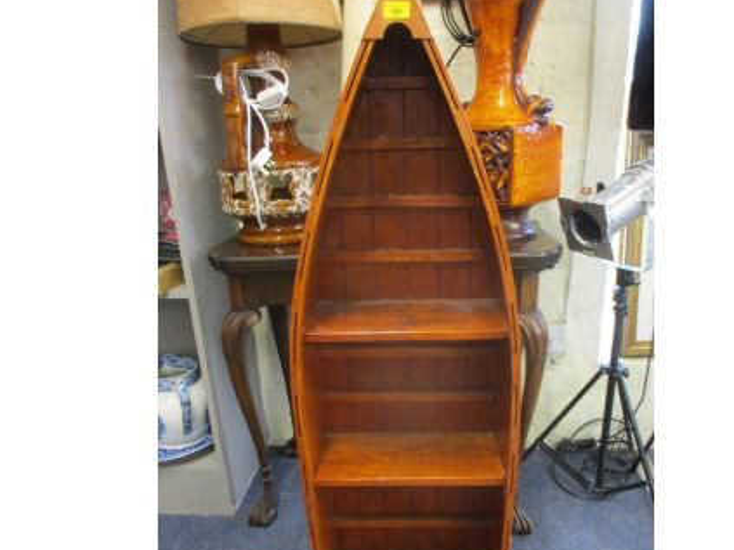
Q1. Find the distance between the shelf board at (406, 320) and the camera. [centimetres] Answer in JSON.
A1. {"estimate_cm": 141.5}

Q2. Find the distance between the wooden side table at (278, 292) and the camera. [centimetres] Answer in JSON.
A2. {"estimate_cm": 166.4}

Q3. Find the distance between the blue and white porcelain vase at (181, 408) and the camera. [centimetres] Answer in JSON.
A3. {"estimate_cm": 180.9}

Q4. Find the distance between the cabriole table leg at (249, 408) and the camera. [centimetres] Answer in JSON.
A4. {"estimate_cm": 177.1}

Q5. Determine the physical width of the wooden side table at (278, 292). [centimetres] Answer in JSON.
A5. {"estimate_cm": 76.9}

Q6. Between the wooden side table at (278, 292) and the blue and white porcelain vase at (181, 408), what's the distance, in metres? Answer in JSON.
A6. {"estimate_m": 0.435}

